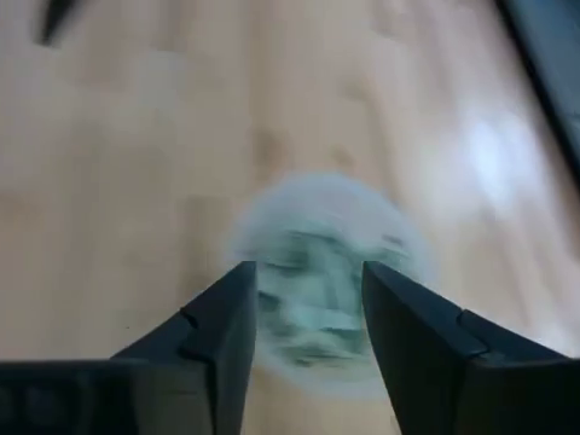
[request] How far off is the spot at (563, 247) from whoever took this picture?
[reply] Around 0.377 m.
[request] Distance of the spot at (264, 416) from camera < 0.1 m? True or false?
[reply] false
